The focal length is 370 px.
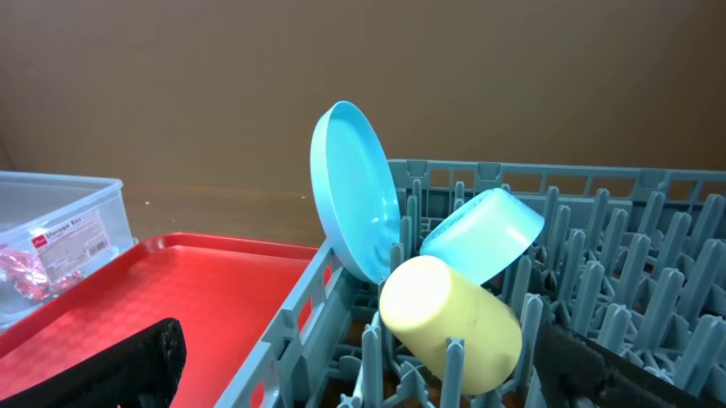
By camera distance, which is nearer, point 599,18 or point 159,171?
point 599,18

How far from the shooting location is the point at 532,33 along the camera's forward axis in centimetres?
50.2

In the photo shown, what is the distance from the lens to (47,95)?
73.8 centimetres

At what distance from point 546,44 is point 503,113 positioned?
0.11m

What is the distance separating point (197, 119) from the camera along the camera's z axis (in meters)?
0.68

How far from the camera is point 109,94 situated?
70.3cm

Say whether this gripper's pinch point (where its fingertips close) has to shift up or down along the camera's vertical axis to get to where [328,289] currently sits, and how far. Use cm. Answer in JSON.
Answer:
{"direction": "down", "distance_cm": 3.9}

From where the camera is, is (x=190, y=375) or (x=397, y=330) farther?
(x=190, y=375)

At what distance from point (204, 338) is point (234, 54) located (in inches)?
18.18

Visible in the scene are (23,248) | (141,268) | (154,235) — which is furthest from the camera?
(154,235)

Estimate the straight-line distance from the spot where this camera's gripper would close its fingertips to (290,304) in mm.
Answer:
162

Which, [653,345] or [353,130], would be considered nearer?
[653,345]

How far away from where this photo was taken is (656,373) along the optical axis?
27.8cm

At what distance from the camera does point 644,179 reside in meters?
0.43

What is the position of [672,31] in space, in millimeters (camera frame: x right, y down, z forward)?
(400, -220, 467)

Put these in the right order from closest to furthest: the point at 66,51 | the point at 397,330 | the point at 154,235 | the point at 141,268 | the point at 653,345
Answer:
the point at 397,330, the point at 653,345, the point at 141,268, the point at 154,235, the point at 66,51

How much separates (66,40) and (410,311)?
0.82 metres

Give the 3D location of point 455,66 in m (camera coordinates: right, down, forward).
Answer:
(0.141, -0.202, 0.541)

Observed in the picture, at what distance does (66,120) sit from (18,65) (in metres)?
0.13

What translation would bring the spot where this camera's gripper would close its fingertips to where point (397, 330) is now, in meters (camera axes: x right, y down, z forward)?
(0.024, 0.046, 0.139)

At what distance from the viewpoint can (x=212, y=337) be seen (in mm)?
360

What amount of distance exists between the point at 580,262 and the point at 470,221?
0.418 feet

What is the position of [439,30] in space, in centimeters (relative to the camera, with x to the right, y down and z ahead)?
(11.5, -24.9, 52.7)

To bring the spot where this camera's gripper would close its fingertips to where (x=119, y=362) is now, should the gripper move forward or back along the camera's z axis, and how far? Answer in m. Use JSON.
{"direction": "back", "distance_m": 0.025}

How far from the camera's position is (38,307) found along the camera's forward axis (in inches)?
15.97

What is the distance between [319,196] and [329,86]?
35.7cm

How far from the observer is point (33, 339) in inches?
14.44
